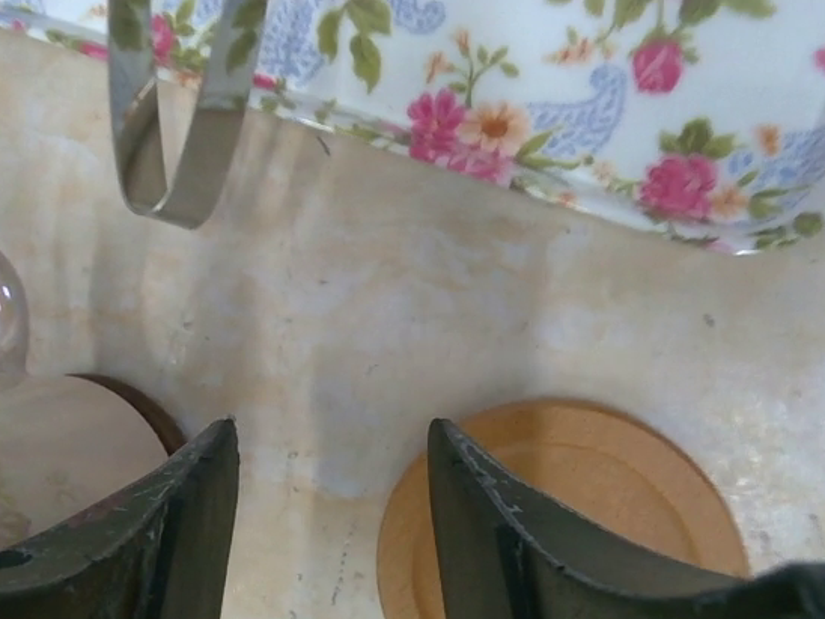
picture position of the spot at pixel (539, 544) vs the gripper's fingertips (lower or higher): lower
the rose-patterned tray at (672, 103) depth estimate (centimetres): 16
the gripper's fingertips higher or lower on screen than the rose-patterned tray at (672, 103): lower
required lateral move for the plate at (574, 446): right
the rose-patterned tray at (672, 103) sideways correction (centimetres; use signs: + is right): 8
